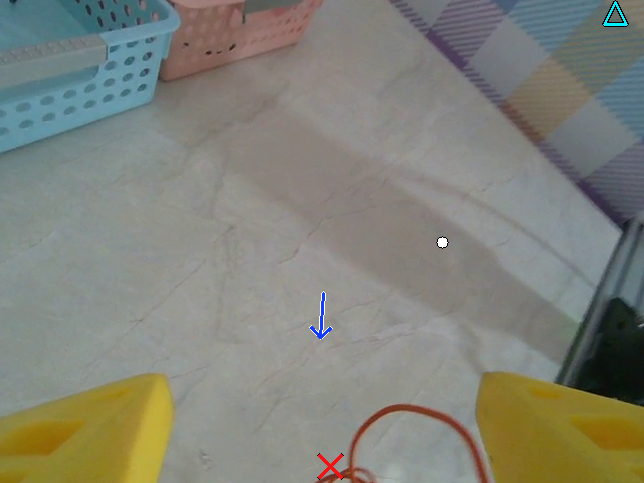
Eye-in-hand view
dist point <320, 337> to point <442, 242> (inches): 6.9
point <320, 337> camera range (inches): 11.8
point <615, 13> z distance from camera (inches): 21.1
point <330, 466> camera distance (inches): 10.1
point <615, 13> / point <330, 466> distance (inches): 25.3
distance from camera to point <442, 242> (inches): 16.0
